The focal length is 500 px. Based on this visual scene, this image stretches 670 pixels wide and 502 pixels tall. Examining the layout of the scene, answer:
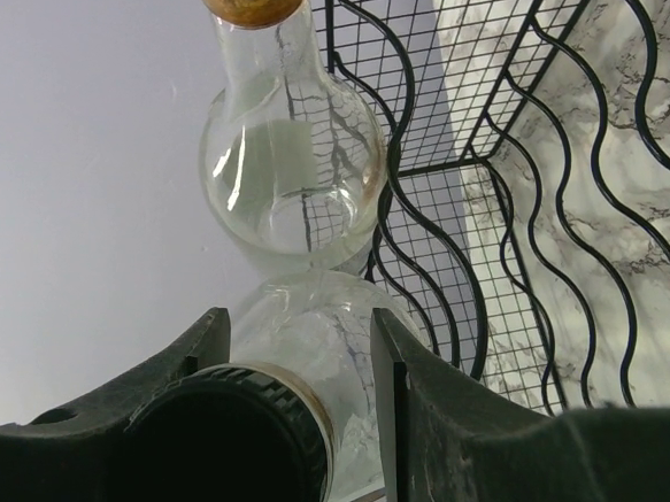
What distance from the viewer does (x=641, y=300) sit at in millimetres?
241

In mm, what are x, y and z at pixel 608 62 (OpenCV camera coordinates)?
(130, -89, 239)

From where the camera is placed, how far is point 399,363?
100 mm

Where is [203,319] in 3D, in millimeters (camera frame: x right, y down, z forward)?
(-35, 18, 130)

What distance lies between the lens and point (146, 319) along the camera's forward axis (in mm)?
502

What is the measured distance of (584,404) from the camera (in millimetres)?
303

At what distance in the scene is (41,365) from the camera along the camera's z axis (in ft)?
1.633

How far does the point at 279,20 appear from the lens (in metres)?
0.136

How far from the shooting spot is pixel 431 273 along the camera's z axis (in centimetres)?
50.0

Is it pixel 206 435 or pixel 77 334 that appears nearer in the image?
pixel 206 435

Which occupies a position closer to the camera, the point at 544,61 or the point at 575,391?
the point at 544,61

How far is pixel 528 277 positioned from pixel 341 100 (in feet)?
0.704

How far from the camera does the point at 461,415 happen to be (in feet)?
0.239

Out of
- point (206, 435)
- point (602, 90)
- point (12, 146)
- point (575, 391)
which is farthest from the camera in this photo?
point (12, 146)

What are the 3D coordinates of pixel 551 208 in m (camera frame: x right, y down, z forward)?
(0.132, -0.026, 0.308)

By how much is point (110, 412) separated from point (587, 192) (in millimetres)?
266

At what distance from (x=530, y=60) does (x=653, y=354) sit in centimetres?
17.8

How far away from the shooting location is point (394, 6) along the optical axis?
1.632 feet

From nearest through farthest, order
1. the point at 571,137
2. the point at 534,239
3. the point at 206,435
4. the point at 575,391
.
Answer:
1. the point at 206,435
2. the point at 571,137
3. the point at 575,391
4. the point at 534,239

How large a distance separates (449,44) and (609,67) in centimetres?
21.9

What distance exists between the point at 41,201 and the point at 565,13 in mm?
476

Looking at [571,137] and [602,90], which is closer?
[602,90]

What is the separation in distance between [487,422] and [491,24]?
350mm
